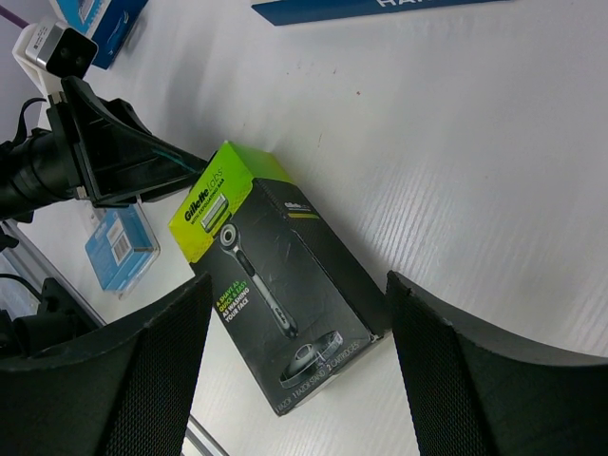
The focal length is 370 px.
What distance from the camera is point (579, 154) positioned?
0.20 m

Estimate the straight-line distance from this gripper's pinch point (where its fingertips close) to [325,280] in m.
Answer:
0.09

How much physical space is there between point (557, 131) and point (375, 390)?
0.676ft

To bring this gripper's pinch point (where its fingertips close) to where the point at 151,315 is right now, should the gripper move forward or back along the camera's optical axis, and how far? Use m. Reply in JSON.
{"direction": "back", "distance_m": 0.050}

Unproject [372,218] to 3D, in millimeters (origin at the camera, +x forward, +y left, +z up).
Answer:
(273, -52, 8)

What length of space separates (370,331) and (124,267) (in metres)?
0.31

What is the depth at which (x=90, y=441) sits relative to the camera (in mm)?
67

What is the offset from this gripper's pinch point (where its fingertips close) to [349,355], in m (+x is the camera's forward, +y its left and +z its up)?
(0.073, -0.030, -0.055)

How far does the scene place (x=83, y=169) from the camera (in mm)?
285

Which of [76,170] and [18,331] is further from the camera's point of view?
[18,331]

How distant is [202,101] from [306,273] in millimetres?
233

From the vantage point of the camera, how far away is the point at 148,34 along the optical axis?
16.89 inches

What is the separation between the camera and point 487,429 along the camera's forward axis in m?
0.07

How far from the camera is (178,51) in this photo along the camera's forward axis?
0.40 metres

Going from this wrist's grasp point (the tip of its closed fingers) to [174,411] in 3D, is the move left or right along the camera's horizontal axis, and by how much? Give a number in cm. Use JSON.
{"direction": "left", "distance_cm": 3.5}

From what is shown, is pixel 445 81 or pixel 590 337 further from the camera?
pixel 445 81

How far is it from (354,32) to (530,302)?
226 millimetres

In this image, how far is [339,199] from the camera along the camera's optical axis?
289 millimetres

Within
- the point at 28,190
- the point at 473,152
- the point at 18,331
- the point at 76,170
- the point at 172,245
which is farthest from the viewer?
the point at 18,331

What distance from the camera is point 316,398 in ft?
0.97

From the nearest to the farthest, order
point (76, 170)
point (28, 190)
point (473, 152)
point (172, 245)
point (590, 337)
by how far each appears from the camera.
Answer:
point (590, 337), point (473, 152), point (76, 170), point (28, 190), point (172, 245)

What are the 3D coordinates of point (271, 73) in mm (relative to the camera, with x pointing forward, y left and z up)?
(328, 28, 137)

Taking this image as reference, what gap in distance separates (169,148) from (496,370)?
28.0cm

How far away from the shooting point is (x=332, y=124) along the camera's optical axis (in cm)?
29.3

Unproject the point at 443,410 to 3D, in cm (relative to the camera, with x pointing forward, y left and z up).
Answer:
(9.2, -3.5, -4.5)

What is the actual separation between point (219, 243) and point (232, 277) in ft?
0.09
